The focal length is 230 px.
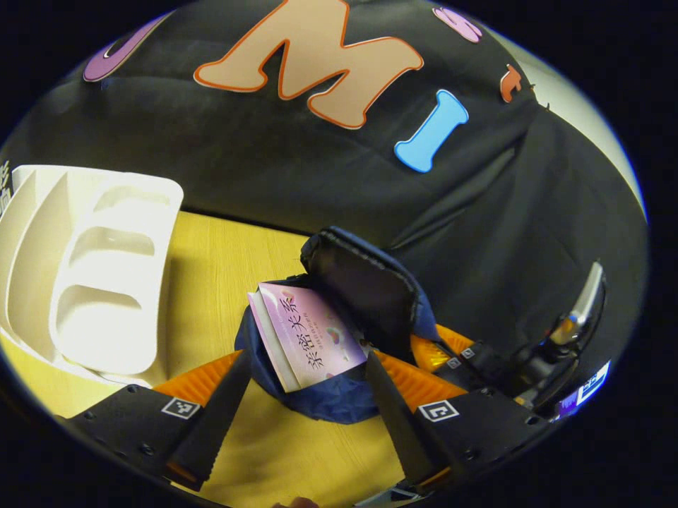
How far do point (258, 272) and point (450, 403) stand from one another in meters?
0.44

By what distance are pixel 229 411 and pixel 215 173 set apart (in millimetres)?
445

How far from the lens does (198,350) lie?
0.855ft

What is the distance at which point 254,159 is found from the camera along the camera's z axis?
38.0 centimetres

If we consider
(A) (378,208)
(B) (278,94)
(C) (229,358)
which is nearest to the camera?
(C) (229,358)

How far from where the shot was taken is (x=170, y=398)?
0.06 meters

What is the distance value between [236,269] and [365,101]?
18.17 inches

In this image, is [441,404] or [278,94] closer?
[441,404]

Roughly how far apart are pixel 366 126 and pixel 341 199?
0.714 feet

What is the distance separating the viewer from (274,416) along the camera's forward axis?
0.24 metres

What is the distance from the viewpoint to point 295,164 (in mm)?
423

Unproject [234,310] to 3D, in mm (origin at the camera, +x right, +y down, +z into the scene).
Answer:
(-181, 114, 354)

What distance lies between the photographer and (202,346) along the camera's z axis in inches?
10.59

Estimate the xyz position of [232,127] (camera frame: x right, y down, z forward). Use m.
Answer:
(-0.176, -0.254, 0.303)

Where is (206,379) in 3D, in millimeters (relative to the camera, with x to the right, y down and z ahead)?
(-68, 77, 87)

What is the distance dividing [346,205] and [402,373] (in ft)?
1.69

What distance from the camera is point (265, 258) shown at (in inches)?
19.46

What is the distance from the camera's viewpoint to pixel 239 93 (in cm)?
25.2

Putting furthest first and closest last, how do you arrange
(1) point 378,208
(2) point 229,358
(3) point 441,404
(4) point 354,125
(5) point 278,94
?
(1) point 378,208 → (4) point 354,125 → (5) point 278,94 → (2) point 229,358 → (3) point 441,404

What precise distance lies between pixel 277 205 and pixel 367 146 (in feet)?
0.85

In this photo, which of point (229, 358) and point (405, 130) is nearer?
point (229, 358)

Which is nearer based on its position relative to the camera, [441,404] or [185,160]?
[441,404]

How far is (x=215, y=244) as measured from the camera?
0.43m
